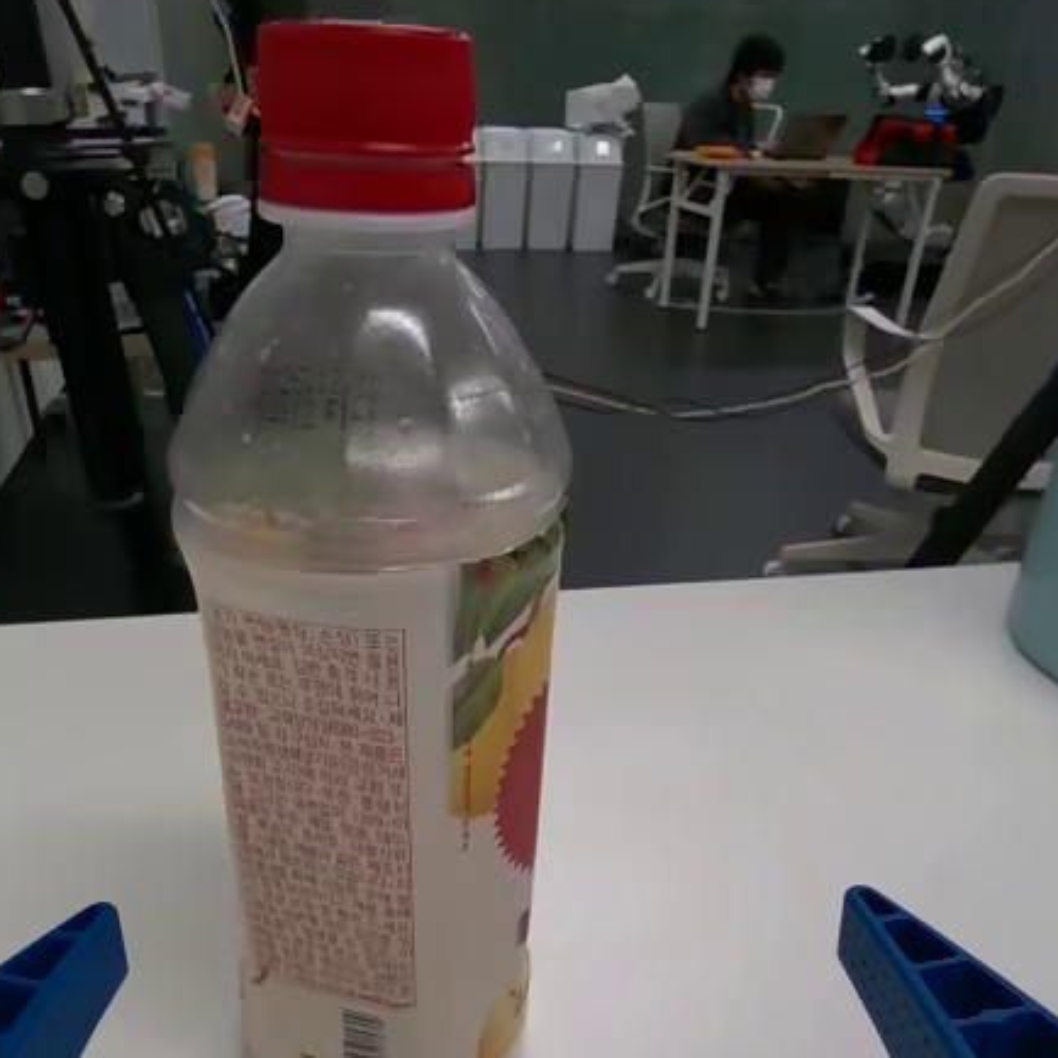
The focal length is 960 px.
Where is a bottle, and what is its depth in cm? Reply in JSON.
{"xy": [379, 600], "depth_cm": 14.1}
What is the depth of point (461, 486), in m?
0.14
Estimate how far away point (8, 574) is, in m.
2.36
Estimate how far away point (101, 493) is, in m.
0.67
